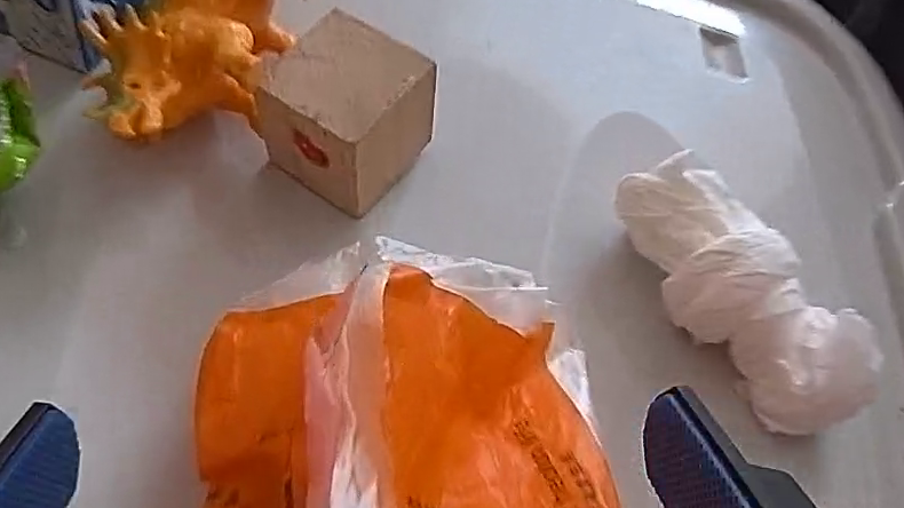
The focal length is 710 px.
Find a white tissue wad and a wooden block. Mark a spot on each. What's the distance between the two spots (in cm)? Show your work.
White tissue wad: at (745, 298), depth: about 15.8 cm
Wooden block: at (348, 109), depth: about 17.0 cm
Gap across the image: about 11.0 cm
Depth gap = 17.0 - 15.8 = 1.2 cm
Distance = sqrt(gap across the image^2 + depth gap^2) = sqrt(11.0^2 + 1.2^2) = 11.1 cm
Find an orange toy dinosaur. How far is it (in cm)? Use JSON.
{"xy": [206, 47], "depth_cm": 17.8}
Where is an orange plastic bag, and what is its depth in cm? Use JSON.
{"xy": [469, 502], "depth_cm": 11.1}
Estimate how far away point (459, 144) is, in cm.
21.0
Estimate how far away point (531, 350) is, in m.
0.14
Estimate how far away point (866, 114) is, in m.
0.25
